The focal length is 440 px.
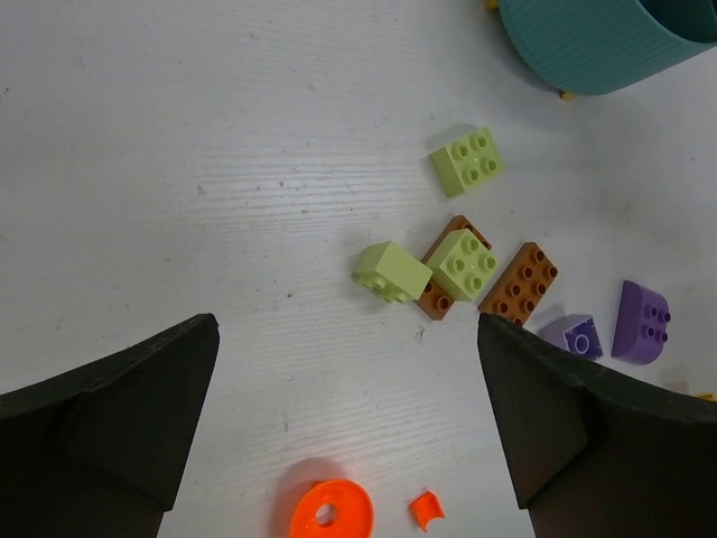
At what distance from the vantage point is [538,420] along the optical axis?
99 millimetres

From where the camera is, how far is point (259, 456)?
23.7 cm

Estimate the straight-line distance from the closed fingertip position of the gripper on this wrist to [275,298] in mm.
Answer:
103

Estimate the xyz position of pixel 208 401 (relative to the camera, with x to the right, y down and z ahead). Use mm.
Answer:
(-80, 66, 228)

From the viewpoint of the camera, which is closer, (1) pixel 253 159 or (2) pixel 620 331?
(1) pixel 253 159

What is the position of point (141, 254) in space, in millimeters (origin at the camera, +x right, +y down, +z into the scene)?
(-110, -10, 219)

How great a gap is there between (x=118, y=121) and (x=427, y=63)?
7.54 inches

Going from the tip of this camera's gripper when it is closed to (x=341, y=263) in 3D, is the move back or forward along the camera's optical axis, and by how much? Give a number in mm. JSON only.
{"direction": "forward", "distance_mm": 110}

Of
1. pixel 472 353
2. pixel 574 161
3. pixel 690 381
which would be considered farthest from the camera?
pixel 690 381

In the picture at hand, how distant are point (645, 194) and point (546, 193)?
0.114 meters

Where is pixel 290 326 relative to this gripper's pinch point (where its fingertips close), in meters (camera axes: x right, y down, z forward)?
(-0.034, 0.013, 0.097)

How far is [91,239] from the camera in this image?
0.210 metres

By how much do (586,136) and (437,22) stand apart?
149 mm

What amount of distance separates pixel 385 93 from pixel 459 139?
0.055m

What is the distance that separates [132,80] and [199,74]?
0.033m

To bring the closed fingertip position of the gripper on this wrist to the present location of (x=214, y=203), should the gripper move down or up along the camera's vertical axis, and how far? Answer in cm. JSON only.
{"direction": "up", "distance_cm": 5.5}

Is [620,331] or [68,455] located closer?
[68,455]

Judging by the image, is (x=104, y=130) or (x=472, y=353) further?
(x=472, y=353)

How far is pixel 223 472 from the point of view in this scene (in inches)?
9.01

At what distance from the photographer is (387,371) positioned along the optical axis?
10.56 inches

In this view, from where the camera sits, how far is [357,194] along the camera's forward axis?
0.266 metres

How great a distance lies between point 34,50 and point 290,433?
0.749 feet

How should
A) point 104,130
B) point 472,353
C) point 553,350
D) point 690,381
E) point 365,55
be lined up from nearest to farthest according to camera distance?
point 553,350, point 104,130, point 365,55, point 472,353, point 690,381

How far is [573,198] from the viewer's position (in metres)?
0.336

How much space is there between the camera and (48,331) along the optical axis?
202 millimetres

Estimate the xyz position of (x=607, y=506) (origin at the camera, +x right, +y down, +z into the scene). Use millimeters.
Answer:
(41, 39, 73)

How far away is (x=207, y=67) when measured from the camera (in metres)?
0.235
